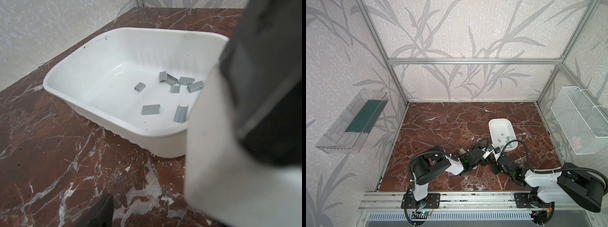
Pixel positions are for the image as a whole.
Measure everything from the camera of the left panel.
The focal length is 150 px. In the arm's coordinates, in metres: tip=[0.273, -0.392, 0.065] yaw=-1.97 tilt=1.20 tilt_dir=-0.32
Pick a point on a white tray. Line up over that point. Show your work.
White tray: at (64, 74)
Spot straight below the gripper: (175, 220)
Offset right in the picture ≈ -0.155 m
Offset up in the picture ≈ 0.178 m
Picture right, in the arm's axes = (cos(yaw), sin(yaw)) = (cos(-1.97), sin(-1.97)) = (-0.389, -0.921)
Picture up, in the arm's axes = (-sin(yaw), cos(yaw)) = (0.921, -0.389)
Move = offset right × picture right + offset up × picture up = -0.155 × (-0.389, -0.921) + 0.178 × (0.921, -0.389) = (0.224, 0.074) m
New position = tip + move = (0.273, -0.392) + (0.224, 0.074) = (0.497, -0.318) m
Distance to move = √(0.224² + 0.074²) = 0.236 m
Lined up to begin with (within 0.02 m)? 0.236 ≥ 0.02, so no
